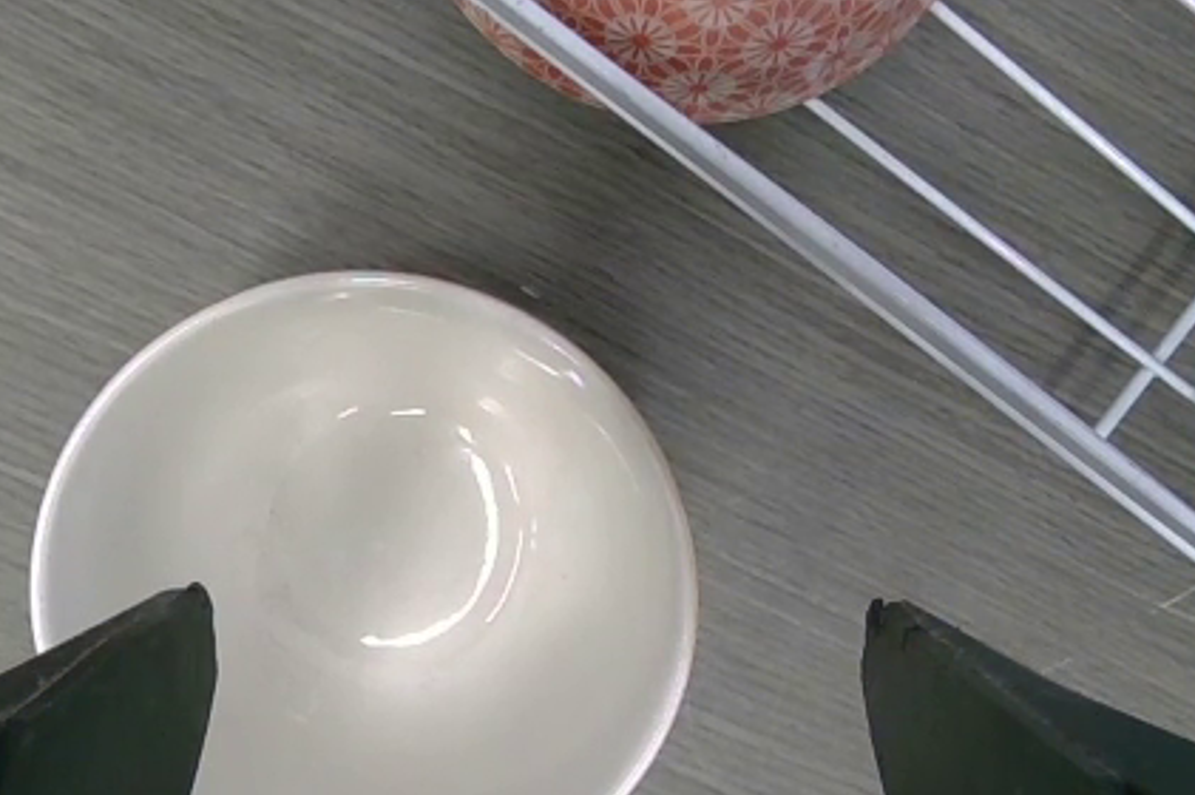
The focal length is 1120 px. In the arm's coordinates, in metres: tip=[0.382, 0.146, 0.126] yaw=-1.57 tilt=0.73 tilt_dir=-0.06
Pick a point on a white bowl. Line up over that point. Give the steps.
White bowl: at (421, 509)
Going straight down, the gripper lands at: (520, 507)
Gap right in the image: about -0.021 m
Gap up in the image: about -0.002 m
Image right, in the arm's axes = (cos(yaw), sin(yaw)) = (cos(-1.57), sin(-1.57)) = (0.001, -1.000)
Image up, in the arm's axes = (-sin(yaw), cos(yaw)) = (1.000, 0.001)
Move = gap right * image right + gap up * image up = -0.021 * (0.001, -1.000) + (-0.002) * (1.000, 0.001) = (-0.002, 0.021) m
Target = tip + move = (0.382, 0.146) + (-0.002, 0.021) = (0.380, 0.167) m
Distance to move = sqrt((-0.002)^2 + 0.021^2) = 0.021 m
Lined up before moving (within 0.02 m)? 0.021 >= 0.02, so no
